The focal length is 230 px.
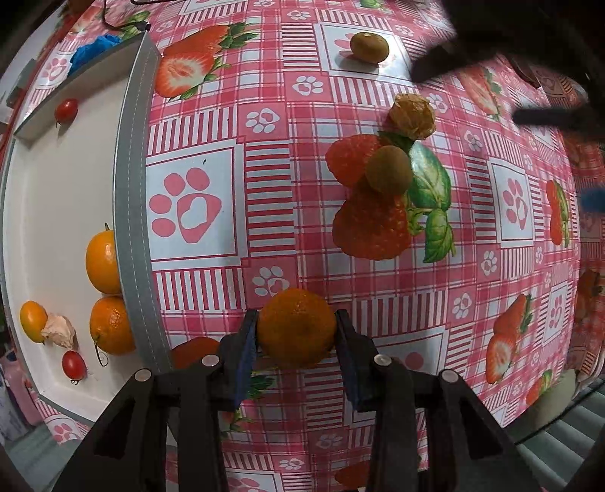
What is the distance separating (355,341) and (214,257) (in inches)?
3.34

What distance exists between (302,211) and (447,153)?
11.3cm

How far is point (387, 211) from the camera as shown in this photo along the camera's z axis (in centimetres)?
12.6

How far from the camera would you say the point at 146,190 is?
0.120 meters

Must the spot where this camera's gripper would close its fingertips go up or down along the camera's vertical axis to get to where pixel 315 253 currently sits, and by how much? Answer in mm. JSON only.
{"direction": "up", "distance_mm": 37}

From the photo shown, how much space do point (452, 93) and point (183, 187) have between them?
216 mm

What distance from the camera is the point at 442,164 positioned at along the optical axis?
126 millimetres

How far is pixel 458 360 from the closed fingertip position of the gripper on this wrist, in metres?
0.131

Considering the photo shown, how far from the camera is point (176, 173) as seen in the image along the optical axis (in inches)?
4.74

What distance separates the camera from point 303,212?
124mm

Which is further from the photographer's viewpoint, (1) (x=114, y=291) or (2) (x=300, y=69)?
(2) (x=300, y=69)

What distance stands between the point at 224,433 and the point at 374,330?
0.132 metres

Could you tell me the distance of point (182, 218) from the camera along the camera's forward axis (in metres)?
0.122

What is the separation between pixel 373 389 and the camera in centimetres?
6.8

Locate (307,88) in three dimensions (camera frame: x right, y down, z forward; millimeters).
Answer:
(7, -108, 120)

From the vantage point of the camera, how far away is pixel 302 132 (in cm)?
12.2

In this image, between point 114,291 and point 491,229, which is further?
point 491,229

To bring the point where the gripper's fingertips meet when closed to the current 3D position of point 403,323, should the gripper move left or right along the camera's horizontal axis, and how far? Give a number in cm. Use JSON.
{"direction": "right", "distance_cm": 6.6}

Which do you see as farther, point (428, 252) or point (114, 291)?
point (428, 252)

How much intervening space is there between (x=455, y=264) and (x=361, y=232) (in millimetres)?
72

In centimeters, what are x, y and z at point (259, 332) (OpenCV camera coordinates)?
(-1.9, 3.6, 11.0)

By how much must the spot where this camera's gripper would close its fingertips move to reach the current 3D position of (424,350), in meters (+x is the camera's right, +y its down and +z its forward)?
(0.086, 0.028, 0.001)

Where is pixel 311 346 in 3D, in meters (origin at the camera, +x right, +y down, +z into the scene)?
(0.007, 0.042, 0.105)

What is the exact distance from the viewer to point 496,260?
13.0 centimetres

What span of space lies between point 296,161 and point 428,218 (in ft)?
0.287
